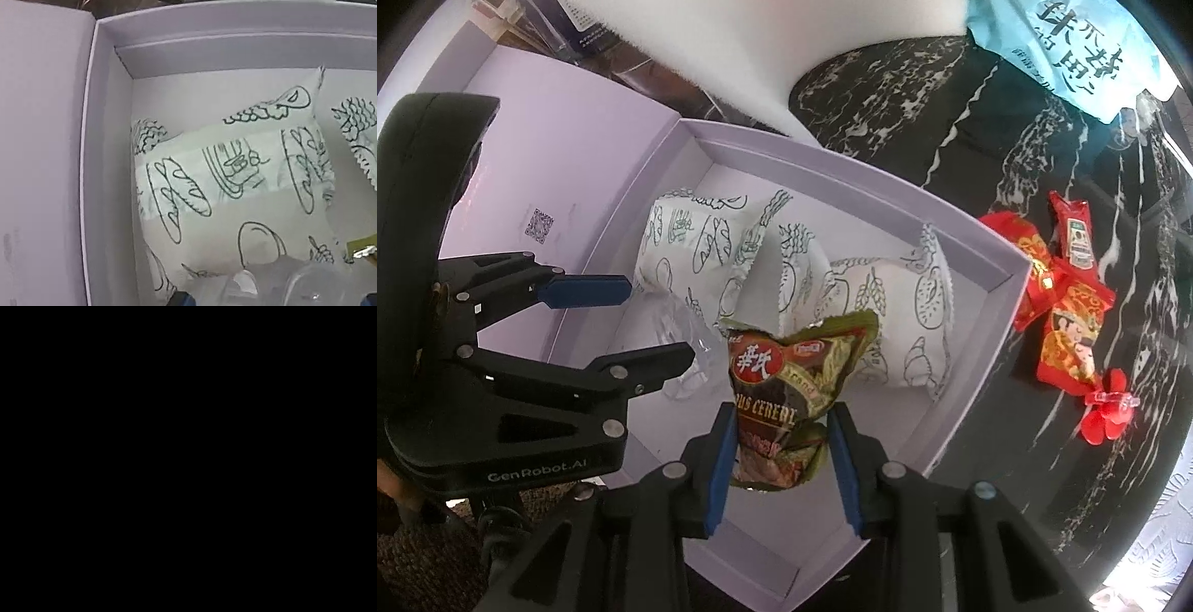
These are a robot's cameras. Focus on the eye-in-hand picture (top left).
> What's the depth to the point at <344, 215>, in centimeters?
17.5 centimeters
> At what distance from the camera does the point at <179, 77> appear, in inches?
8.2 inches
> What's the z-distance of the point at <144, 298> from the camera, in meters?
0.186 meters
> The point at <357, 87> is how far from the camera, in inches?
7.5 inches
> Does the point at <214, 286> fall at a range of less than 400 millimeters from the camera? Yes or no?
yes
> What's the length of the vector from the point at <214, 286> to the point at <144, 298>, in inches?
1.7 inches
